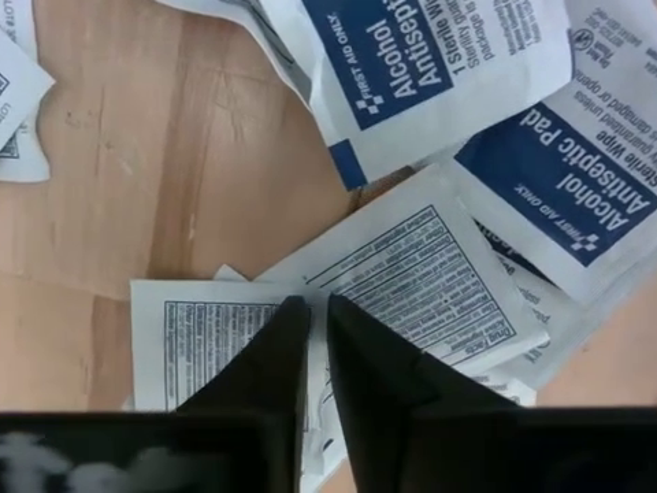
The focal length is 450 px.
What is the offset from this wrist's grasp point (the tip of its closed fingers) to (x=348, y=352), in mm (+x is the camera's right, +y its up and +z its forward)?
(5, -2, -24)

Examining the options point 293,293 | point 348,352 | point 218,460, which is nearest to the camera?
point 218,460

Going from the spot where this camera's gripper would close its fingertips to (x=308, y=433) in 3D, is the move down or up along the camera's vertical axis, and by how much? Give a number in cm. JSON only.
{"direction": "down", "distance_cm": 3.2}

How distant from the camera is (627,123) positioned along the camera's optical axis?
0.10 metres

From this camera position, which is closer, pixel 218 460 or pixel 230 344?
pixel 218 460

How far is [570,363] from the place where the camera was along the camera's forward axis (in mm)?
119

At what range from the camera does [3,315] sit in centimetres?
10.9

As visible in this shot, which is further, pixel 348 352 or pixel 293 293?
pixel 293 293

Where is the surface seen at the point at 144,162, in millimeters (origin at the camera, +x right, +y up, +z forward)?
(-42, 19, 99)

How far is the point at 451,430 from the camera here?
49 mm

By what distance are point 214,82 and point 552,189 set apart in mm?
76

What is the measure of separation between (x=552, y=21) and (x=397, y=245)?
52 millimetres

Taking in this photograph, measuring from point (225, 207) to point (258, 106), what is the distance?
2.4 cm

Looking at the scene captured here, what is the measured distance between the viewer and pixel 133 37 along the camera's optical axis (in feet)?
0.30

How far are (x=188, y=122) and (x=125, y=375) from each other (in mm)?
70

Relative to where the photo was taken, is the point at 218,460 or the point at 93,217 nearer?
the point at 218,460

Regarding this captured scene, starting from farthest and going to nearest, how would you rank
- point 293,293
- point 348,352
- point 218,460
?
point 293,293 → point 348,352 → point 218,460

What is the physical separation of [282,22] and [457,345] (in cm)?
8.2

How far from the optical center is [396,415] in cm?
6.4

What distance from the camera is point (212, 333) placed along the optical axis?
111mm

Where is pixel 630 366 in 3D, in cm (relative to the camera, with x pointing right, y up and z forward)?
(7.5, -3.0, 12.0)

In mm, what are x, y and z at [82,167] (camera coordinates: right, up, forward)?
(-57, 18, 99)

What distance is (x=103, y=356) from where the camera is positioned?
11.4cm

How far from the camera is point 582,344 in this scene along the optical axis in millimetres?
117

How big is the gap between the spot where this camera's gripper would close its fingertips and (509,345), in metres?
0.04

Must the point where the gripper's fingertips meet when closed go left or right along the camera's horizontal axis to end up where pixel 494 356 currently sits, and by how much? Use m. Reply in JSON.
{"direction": "right", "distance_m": 0.041}

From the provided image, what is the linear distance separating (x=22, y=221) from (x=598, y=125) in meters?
0.13
